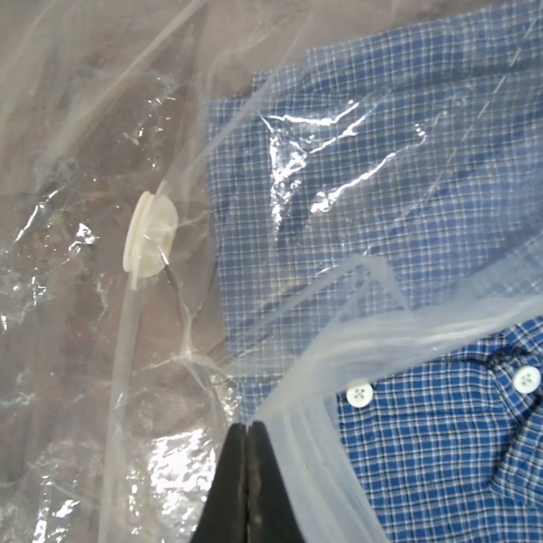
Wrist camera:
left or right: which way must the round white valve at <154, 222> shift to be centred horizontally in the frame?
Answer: Right
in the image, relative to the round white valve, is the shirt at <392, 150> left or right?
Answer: Right
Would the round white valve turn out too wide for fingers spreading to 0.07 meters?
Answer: No
